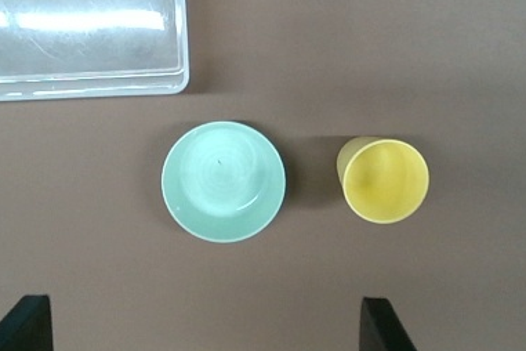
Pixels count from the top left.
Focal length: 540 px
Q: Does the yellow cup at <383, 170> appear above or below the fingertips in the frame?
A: Above.
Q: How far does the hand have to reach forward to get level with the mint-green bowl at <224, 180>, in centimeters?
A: About 39.5 centimeters.
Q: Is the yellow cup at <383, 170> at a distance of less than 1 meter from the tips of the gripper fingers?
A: Yep.
